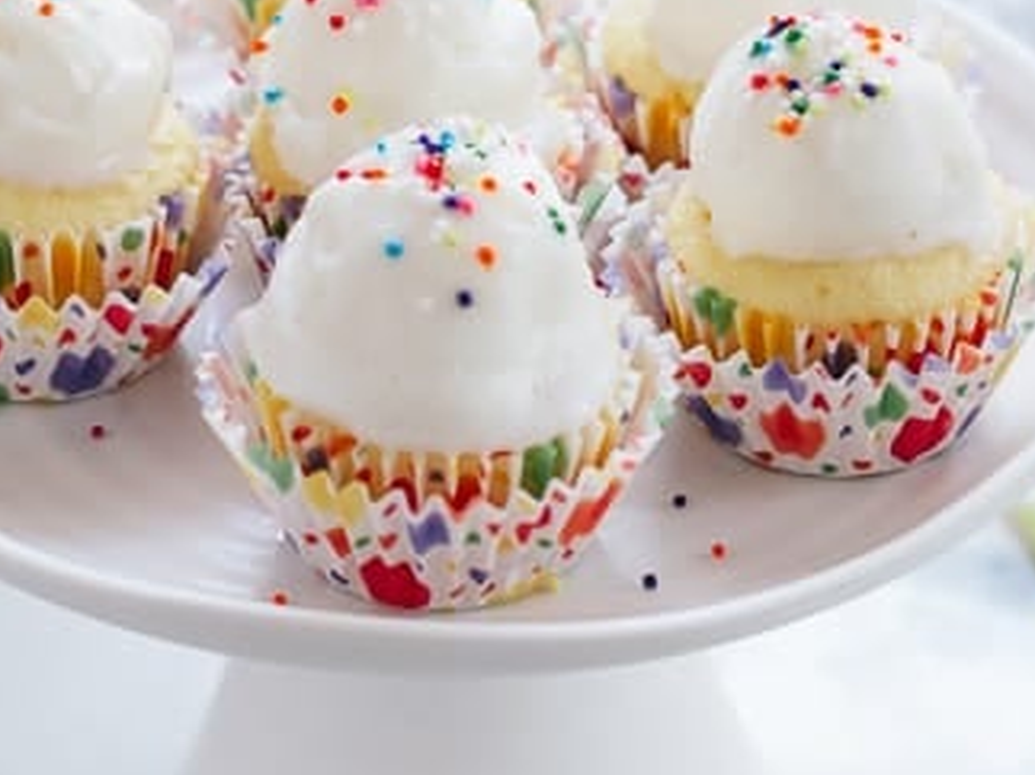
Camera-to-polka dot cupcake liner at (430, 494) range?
Maybe 72.5 cm.
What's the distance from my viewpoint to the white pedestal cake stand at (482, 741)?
Approximately 77.7 cm.
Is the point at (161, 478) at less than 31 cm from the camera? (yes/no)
No
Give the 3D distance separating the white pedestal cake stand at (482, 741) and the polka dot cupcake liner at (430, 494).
It's about 6.4 cm.
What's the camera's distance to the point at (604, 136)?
That's 79.4 cm.
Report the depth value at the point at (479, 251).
I'd estimate 72.5 cm.
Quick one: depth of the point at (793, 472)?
Looks like 76.3 cm.
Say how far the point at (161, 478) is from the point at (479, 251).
About 6.5 cm apart.
